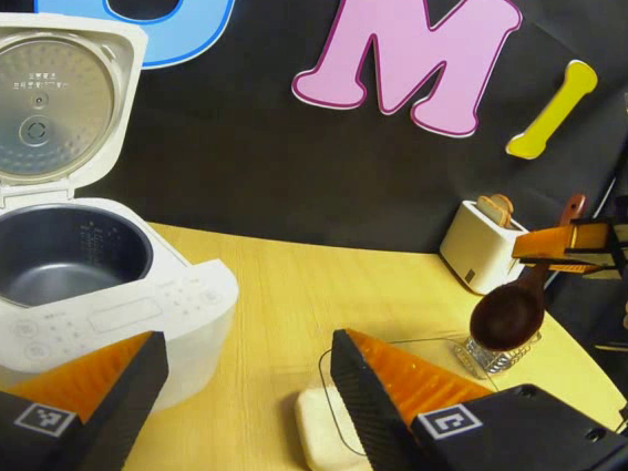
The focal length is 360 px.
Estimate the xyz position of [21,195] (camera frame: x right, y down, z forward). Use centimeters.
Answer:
(-35.7, -4.1, 32.8)

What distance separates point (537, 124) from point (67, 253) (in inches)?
35.07

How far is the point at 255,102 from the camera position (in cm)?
47.2

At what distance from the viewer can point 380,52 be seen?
447mm

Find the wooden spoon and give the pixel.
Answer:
(510, 308)

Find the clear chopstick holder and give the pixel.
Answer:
[498, 356]

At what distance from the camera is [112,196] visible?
54.4 centimetres

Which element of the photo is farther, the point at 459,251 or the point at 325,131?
the point at 459,251

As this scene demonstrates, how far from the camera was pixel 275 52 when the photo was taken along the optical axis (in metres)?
0.42

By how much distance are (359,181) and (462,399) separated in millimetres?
563

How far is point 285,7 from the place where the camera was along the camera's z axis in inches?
14.67

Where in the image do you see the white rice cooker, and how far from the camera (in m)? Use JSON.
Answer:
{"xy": [99, 316], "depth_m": 0.207}

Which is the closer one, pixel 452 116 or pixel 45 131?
pixel 45 131

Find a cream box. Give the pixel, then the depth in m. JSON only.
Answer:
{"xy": [323, 430], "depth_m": 0.350}

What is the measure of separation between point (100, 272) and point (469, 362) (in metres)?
0.58

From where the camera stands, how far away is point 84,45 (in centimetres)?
26.6

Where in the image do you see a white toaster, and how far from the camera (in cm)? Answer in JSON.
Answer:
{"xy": [480, 242], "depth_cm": 71.5}

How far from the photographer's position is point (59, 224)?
37.0 centimetres

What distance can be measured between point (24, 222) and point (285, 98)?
408 millimetres

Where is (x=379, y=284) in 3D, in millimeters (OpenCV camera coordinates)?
(131, 112, 695)

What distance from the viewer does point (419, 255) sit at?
845mm

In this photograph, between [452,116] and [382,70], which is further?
[452,116]
